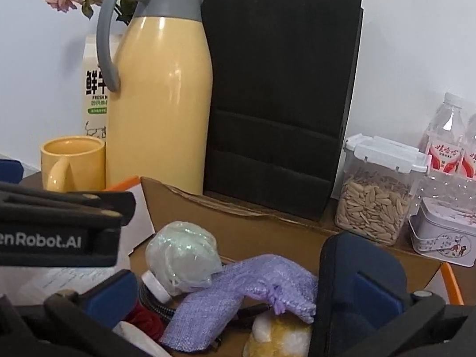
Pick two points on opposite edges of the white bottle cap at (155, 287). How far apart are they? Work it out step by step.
Real size ≈ 3.1 cm
Edge pixels: (143, 272), (167, 302)
Size in the image = √((167 − 143)² + (302 − 272)²) = 38 px
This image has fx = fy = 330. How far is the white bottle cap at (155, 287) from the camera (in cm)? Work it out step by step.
Depth = focal length × real size / size in the image = 330 × 3.1 / 38 = 26.9 cm
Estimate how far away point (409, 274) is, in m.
0.275
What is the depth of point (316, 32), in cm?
39.6
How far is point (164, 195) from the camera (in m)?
0.344
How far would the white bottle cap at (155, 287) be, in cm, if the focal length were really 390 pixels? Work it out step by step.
Depth = focal length × real size / size in the image = 390 × 3.1 / 38 = 31.8 cm
